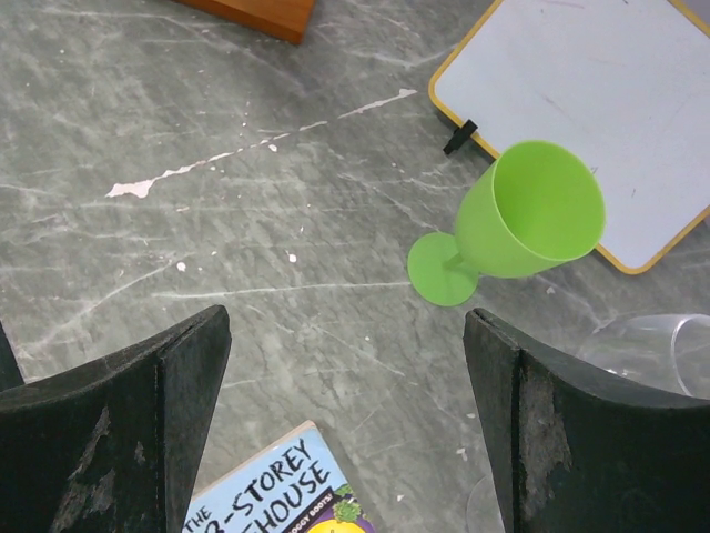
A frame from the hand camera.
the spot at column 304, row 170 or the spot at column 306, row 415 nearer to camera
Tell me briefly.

I'd say the spot at column 306, row 415.

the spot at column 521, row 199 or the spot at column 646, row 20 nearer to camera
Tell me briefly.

I'd say the spot at column 521, row 199.

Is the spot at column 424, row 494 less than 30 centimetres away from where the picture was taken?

No

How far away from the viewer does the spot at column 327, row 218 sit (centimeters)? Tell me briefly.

The spot at column 327, row 218 sits about 41.3 centimetres away.

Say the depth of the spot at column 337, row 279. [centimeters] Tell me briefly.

The spot at column 337, row 279 sits about 39.9 centimetres away.

